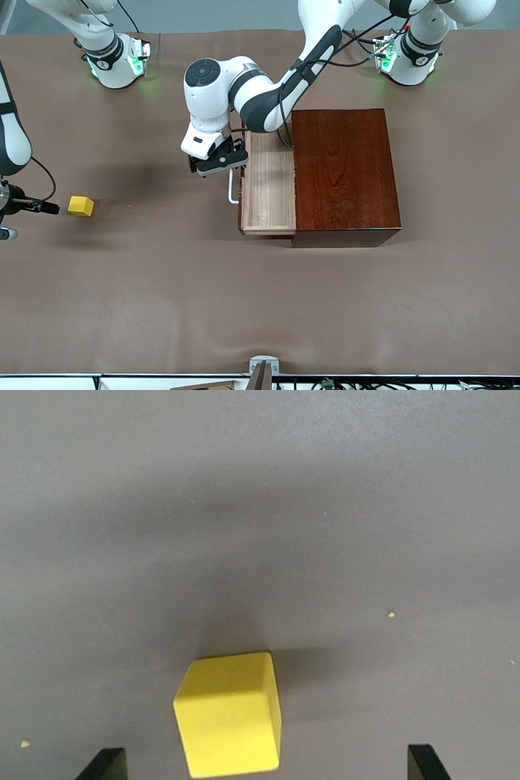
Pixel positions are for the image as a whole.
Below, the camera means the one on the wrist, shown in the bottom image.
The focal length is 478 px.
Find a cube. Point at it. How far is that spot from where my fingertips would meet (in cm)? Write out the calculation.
Where the fingertips would meet: pixel (268, 755), depth ≈ 16.4 cm
Cube: pixel (229, 715), depth ≈ 24.6 cm
Ahead = object depth − fingertip depth = 24.6 − 16.4 = 8.2 cm
Right of the fingertips ≈ -2.5 cm
Down from the fingertips ≈ 0.9 cm
Distance = √(ahead² + right² + down²) = √(8.2² + (-2.5)² + 0.9²) = 8.6 cm
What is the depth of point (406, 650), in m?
0.288
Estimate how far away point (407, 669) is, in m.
0.292
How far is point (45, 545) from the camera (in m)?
0.271
